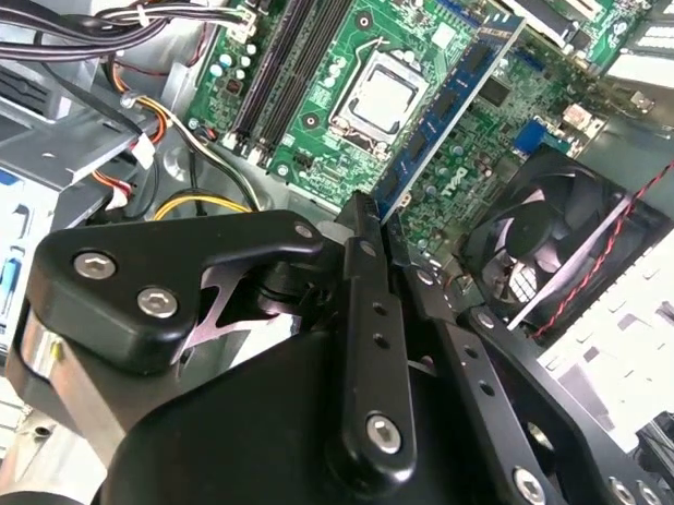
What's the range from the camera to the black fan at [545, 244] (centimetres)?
23.9 centimetres.
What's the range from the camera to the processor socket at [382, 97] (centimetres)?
30.2 centimetres.
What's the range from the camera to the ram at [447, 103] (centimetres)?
16.0 centimetres.
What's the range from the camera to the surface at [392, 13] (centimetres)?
28.2 centimetres.
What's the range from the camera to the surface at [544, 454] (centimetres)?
9.5 centimetres.
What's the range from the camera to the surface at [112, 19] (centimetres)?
22.8 centimetres.
